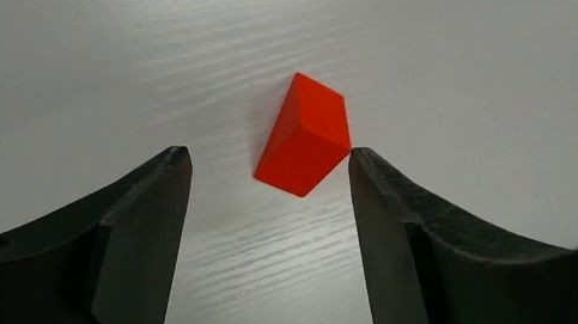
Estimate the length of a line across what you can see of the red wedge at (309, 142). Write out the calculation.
Real span ≈ 4.6 cm
Endpoints: (289, 192), (331, 90)
Apparent span = √((331 - 289)² + (192 - 90)²) = 110 px
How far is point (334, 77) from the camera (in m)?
0.204
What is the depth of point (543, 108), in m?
0.251
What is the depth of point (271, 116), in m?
0.193
